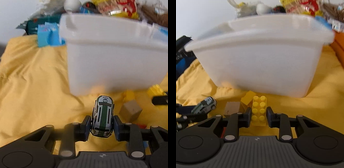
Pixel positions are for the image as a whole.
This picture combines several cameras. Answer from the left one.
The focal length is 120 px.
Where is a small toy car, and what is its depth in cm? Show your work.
Position in the image: (103, 116)
Edge pixels: (101, 137), (104, 95)
Apparent size = sqrt((104 - 101)^2 + (137 - 95)^2) = 42 px
Actual size: about 5.0 cm
Depth = focal length * actual size / apparent size = 120 * 5.0 / 42 = 14.3 cm
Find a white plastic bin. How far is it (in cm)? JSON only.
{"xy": [117, 60], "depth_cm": 19.3}
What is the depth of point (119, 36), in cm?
15.2
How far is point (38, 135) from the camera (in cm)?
7.9
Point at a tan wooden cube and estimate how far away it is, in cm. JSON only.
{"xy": [130, 110], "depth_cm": 20.1}
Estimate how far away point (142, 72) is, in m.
0.23
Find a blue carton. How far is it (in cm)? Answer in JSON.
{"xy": [48, 35], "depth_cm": 34.8}
